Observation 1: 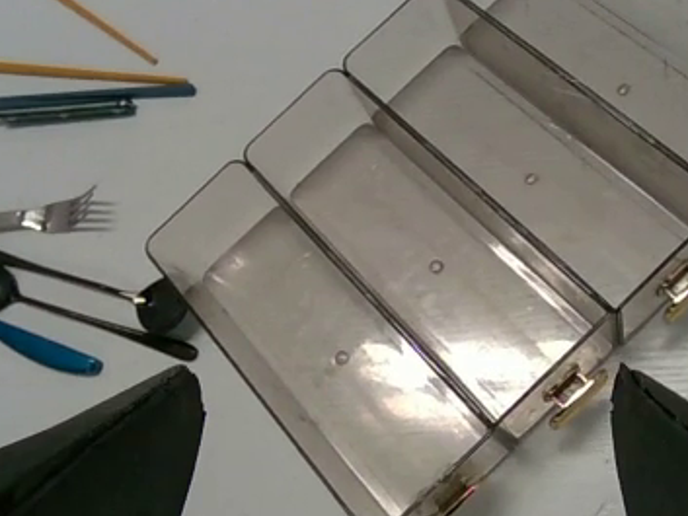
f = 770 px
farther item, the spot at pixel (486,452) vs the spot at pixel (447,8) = the spot at pixel (447,8)
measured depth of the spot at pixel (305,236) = 50 centimetres
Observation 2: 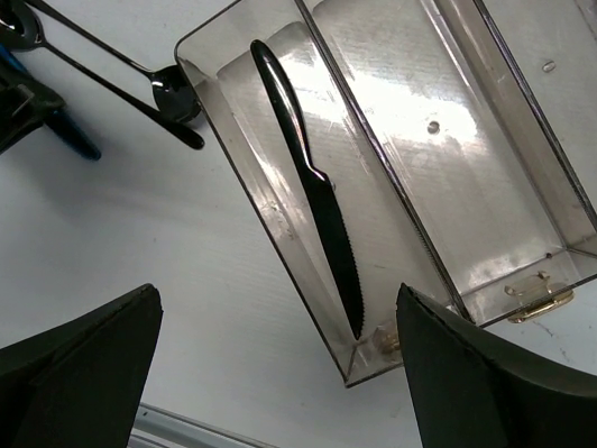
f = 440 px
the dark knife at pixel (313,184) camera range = 31 centimetres
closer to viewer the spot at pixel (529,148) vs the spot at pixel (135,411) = the spot at pixel (135,411)
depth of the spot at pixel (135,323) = 13 centimetres
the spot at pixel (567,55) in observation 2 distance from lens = 28 centimetres
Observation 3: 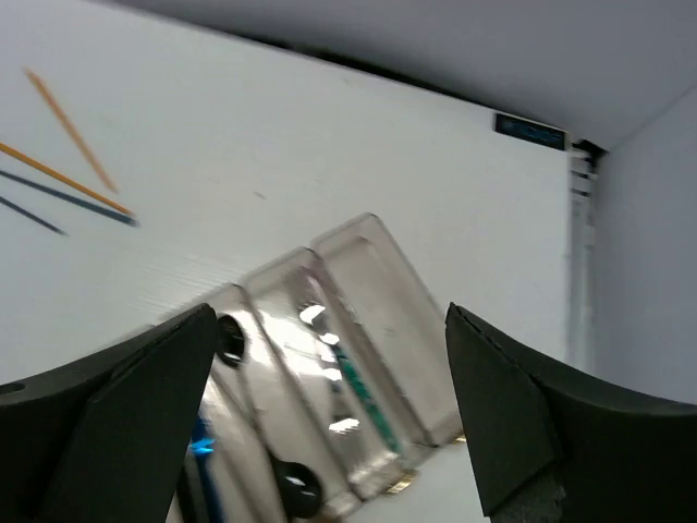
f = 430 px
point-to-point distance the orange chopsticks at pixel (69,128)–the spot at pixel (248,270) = 27 centimetres
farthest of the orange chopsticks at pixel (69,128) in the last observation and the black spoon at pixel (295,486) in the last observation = the orange chopsticks
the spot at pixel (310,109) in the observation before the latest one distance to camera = 31 centimetres
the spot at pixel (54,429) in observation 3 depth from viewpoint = 7 centimetres
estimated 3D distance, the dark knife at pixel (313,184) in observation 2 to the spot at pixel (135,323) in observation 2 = 20 centimetres
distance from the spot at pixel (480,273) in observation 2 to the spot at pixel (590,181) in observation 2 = 9 centimetres
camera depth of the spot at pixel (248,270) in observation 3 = 47 centimetres
